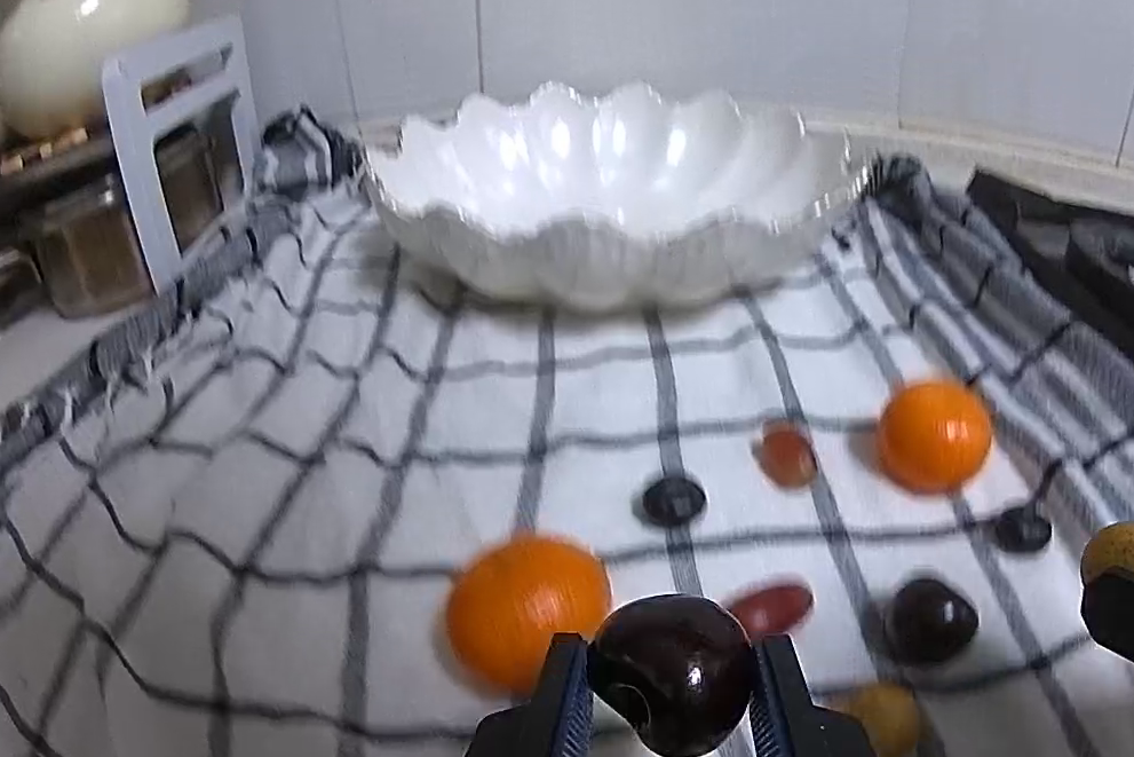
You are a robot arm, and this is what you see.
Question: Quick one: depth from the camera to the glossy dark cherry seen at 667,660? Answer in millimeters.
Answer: Approximately 111 millimeters.

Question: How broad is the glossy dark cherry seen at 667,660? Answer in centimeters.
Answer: 2.8 centimeters, roughly.

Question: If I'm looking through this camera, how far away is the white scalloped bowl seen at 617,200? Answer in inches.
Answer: Maybe 17.6 inches.

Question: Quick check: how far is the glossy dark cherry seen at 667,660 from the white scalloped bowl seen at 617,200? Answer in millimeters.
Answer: That's roughly 400 millimeters.

